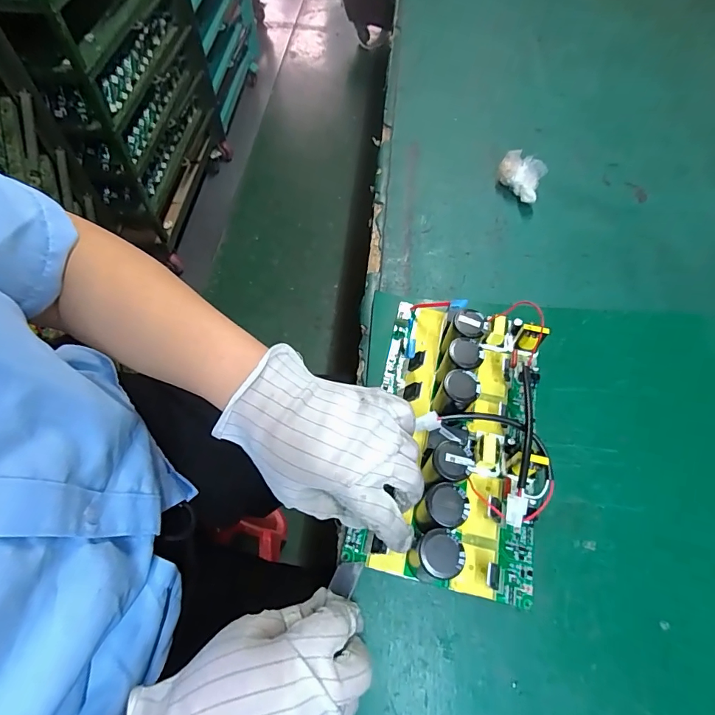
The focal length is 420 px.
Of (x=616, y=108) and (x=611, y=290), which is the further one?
(x=616, y=108)

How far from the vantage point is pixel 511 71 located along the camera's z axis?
30.22 inches

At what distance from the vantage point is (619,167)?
56.1cm

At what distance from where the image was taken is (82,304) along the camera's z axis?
0.302 metres

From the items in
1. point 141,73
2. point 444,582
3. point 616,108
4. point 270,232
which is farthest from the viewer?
point 270,232

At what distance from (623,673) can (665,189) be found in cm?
55.4

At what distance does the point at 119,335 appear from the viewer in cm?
30.9

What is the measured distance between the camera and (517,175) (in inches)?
20.16

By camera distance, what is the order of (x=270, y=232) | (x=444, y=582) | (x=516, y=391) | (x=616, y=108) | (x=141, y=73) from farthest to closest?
(x=270, y=232) → (x=141, y=73) → (x=616, y=108) → (x=516, y=391) → (x=444, y=582)

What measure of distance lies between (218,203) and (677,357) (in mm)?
1582

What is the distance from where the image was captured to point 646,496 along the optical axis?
34.0 cm

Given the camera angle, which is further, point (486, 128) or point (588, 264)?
point (486, 128)

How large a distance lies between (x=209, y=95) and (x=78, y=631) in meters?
1.704

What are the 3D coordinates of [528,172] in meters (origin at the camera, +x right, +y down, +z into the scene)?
(0.208, -0.225, 0.511)

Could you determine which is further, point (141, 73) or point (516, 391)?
point (141, 73)

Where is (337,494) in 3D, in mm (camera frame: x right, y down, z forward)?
(-12, 85, 262)

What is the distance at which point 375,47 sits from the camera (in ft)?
6.953

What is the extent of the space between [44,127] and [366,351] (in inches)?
38.45

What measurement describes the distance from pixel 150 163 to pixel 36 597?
4.338 ft

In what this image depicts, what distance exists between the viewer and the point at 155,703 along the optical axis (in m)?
0.229

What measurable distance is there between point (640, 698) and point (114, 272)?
0.459 m

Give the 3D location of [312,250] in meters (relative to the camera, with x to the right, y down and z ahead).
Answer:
(-0.158, -0.374, 1.461)

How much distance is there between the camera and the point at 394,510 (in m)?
0.268
